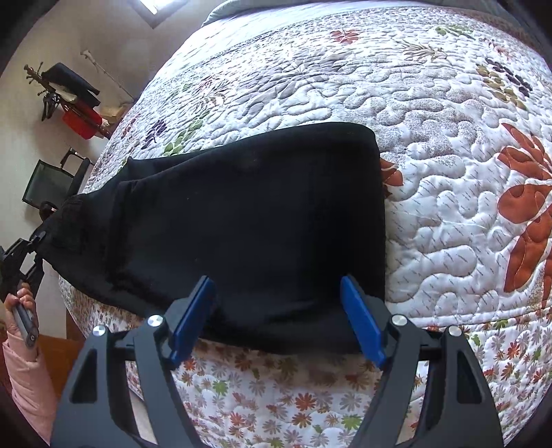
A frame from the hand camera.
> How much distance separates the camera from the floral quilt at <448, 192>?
10.3 cm
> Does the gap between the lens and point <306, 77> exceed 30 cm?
no
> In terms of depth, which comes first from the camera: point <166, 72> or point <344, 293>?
point <344, 293>
